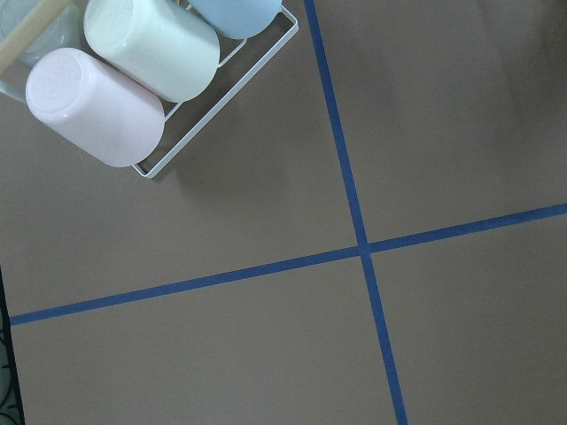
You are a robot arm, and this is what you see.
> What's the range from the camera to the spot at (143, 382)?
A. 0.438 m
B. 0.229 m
A.
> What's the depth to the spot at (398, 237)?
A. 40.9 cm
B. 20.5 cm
A.
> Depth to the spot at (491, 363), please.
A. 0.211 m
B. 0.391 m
B.
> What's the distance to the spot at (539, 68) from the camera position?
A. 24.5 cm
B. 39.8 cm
B.
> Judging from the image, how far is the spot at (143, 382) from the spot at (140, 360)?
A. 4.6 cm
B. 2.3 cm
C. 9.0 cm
B.
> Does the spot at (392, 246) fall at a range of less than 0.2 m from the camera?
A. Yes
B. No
B.
